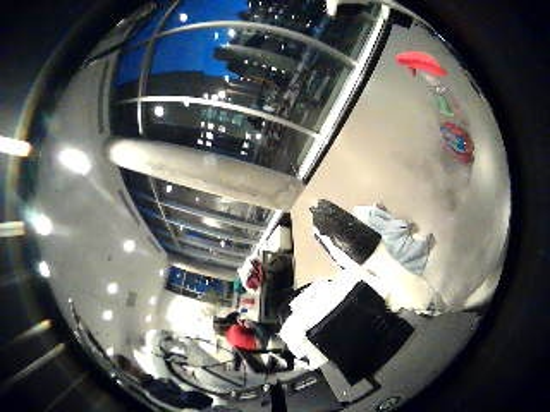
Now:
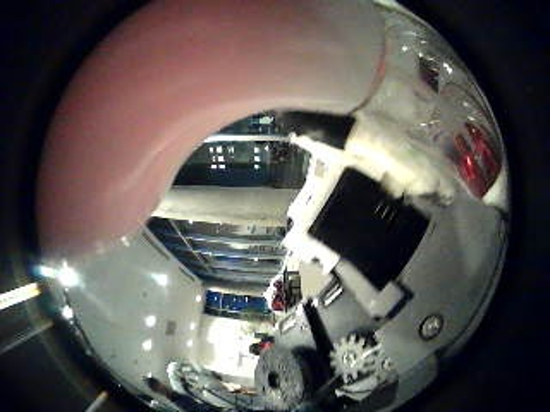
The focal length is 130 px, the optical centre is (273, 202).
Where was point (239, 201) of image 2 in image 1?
[232, 171]
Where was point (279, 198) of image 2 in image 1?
[271, 176]
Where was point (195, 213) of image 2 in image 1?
[182, 174]
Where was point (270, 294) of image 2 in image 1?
[246, 271]
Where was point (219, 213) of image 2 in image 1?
[207, 179]
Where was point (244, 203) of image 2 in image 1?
[237, 174]
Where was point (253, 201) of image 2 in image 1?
[246, 174]
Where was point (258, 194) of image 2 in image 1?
[252, 169]
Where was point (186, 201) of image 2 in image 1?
[176, 160]
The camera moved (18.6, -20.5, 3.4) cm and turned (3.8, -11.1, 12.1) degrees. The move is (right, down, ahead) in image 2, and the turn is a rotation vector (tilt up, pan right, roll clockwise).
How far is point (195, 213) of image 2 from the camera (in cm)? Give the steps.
In image 1: (182, 174)
Lens distortion: too large to triangulate
Depth by eye ≈ 180.9 cm
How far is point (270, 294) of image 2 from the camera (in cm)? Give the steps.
In image 1: (246, 271)
Lens distortion: too large to triangulate
Depth by eye ≈ 159.4 cm
